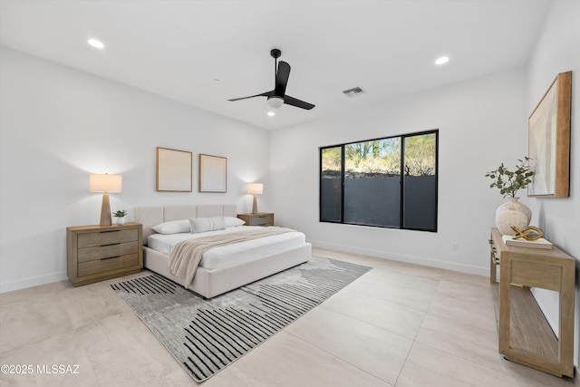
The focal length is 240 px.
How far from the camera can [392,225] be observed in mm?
4410

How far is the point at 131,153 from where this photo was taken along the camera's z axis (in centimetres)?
394

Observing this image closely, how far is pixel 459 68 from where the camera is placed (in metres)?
3.26

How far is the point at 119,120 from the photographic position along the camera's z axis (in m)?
3.79

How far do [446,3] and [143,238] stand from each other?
4907 millimetres

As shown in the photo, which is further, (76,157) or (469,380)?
(76,157)

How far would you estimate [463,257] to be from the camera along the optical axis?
3621mm

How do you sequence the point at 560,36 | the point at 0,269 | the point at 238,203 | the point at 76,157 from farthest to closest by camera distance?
the point at 238,203 → the point at 76,157 → the point at 0,269 → the point at 560,36

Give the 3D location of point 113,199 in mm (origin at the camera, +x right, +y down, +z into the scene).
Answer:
(-2774, 100, 3729)

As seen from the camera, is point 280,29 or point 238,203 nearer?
point 280,29

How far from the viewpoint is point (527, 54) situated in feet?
9.61

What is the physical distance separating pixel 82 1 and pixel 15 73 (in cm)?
172

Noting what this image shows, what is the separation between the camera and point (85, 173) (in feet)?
11.4

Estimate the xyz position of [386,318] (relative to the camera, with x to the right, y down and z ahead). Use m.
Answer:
(0.94, 1.22, 2.31)

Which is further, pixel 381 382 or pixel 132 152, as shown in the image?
pixel 132 152

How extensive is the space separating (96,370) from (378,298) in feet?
8.51

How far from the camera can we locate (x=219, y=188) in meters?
5.19

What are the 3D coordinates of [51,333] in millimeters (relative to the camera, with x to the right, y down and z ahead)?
(-2032, 1195, 2016)

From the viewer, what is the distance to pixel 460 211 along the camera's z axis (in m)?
3.65

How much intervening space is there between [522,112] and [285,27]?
3347mm

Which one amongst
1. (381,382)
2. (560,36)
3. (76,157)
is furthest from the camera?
(76,157)

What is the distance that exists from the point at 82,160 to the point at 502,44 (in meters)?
5.65

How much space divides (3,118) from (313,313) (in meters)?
4.29
